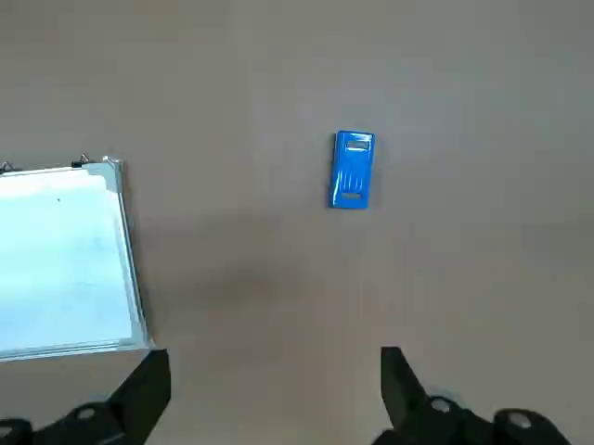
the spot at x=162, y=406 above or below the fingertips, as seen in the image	below
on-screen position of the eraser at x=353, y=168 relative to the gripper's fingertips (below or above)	above
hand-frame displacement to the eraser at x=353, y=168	right 8.5 cm; up 9.2 cm; forward 36.7 cm
